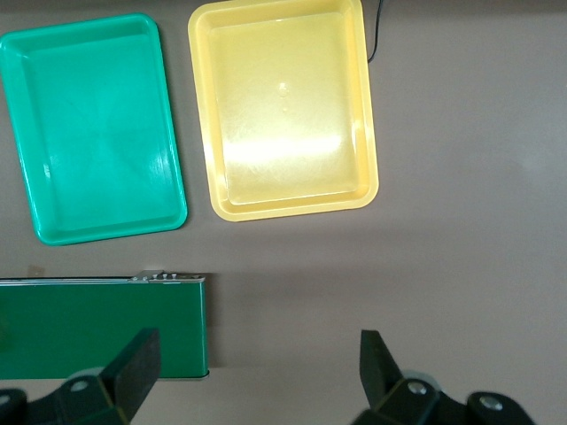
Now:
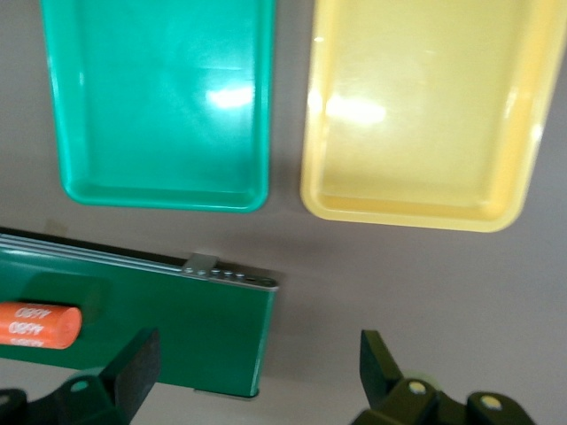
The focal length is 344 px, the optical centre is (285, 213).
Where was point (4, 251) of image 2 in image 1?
out of view
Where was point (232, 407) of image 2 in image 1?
[200, 401]
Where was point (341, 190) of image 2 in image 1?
[245, 199]
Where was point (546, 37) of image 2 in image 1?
[356, 64]
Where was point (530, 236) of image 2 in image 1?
[399, 206]
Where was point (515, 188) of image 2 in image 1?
[370, 170]
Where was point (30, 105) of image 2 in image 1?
[8, 181]
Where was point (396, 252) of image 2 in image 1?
[299, 239]
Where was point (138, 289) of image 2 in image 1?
[98, 300]
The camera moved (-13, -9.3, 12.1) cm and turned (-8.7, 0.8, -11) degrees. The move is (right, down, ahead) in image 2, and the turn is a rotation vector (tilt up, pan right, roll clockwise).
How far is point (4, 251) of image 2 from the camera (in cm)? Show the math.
In image 1: out of view, so can't triangulate
Depth ≈ 39.1 cm
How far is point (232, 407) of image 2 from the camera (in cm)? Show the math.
In image 1: (200, 401)
Lens distortion: small
Without the rotation = (200, 401) rotated by (8.7, -0.8, 11) degrees = (173, 320)
Parallax in y = 320 - 407 = -87 px
Pixels from centre = 320 - 213 = 107 px
Depth = (focal length × move down - pixels from centre × move ahead) / parallax = (344 × (-9.3) - 107 × 12.1) / (-87) = (-3199.2 - 1294.7) / (-87) = -4493.9 / (-87) = 51.7 cm
